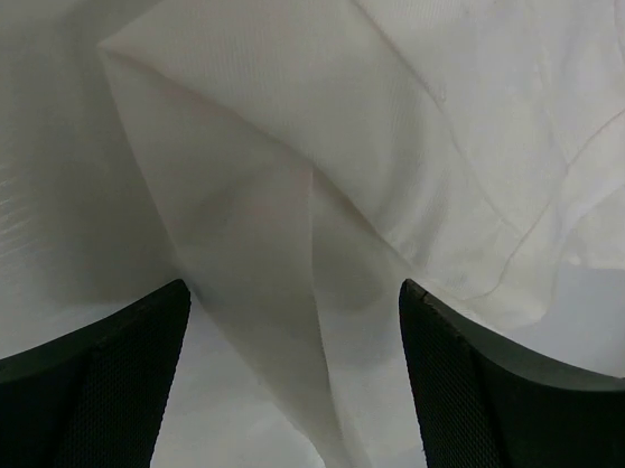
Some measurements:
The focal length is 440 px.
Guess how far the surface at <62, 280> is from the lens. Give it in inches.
5.2 inches.
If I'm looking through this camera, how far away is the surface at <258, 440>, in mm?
211 millimeters.
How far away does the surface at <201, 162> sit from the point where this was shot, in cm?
13.2 centimeters.
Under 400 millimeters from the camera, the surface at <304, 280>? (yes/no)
Yes.
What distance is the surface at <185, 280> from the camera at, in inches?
5.9 inches.
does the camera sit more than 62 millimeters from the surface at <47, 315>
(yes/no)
Yes.
